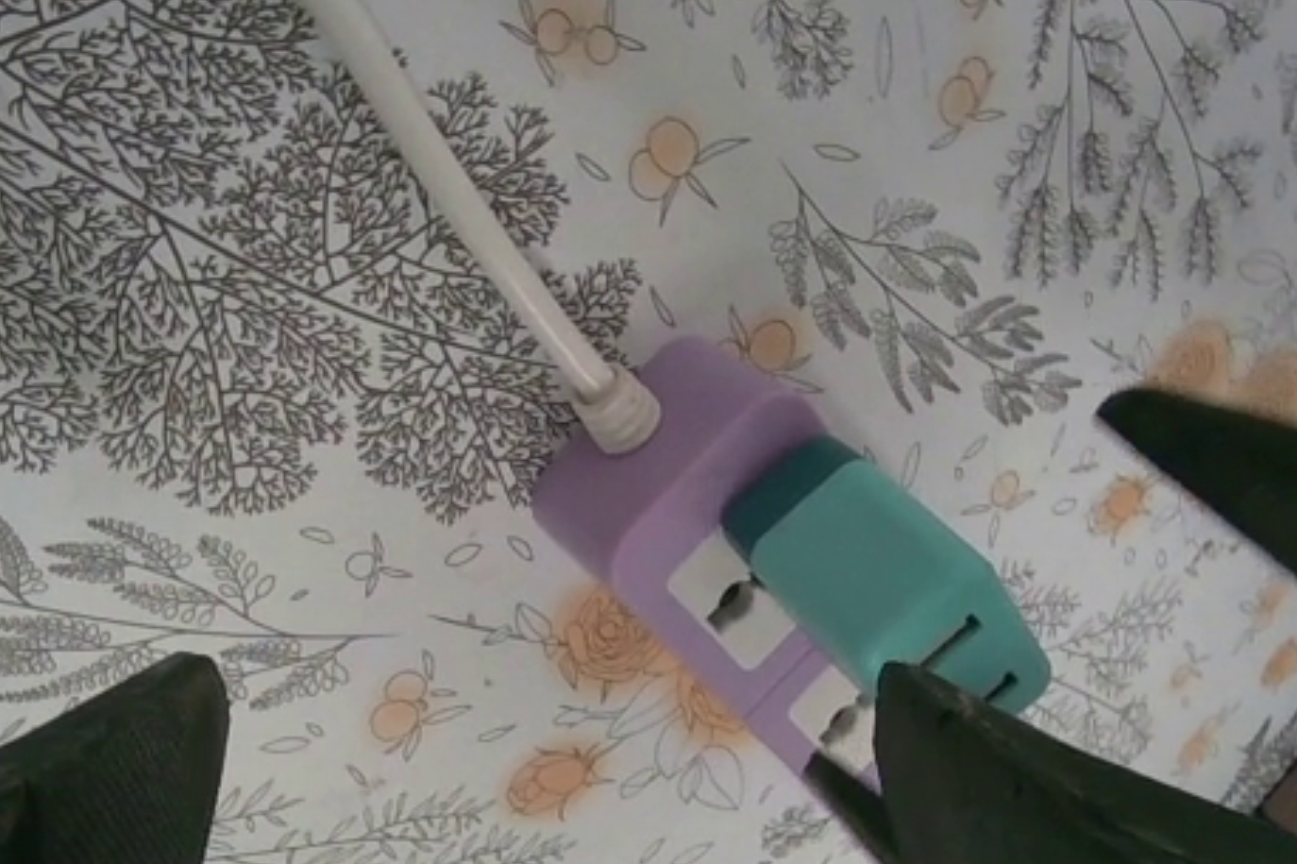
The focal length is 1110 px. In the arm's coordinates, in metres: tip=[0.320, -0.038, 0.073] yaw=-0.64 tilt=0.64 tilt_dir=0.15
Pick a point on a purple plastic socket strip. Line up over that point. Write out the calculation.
Purple plastic socket strip: at (632, 497)
Spot straight below the gripper: (381, 511)
Gap right in the picture ≈ 0.037 m
Gap up in the picture ≈ 0.005 m
Picture right, in the arm's axes = (cos(yaw), sin(yaw)) = (cos(-0.64), sin(-0.64)) = (0.802, -0.597)
Picture up, in the arm's axes = (-sin(yaw), cos(yaw)) = (0.597, 0.802)
Move = gap right × picture right + gap up × picture up = 0.037 × (0.802, -0.597) + 0.005 × (0.597, 0.802) = (0.033, -0.018) m
Goal = tip + move = (0.320, -0.038) + (0.033, -0.018) = (0.353, -0.056) m
Distance to move = √(0.033² + (-0.018)²) = 0.038 m
Lined up before moving (within 0.02 m)? 0.038 ≥ 0.02, so no
